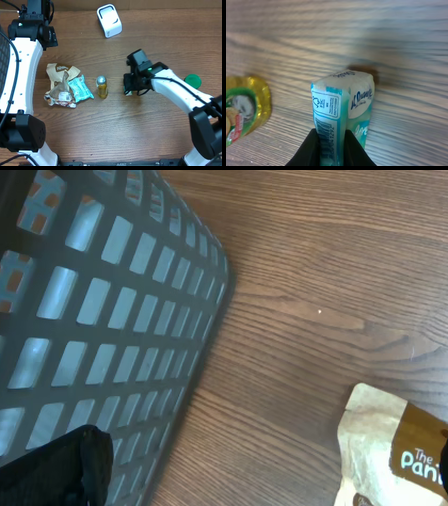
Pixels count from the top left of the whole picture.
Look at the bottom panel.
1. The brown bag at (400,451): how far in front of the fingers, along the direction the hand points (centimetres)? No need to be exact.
12
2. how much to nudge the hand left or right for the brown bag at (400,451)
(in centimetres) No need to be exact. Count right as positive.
9
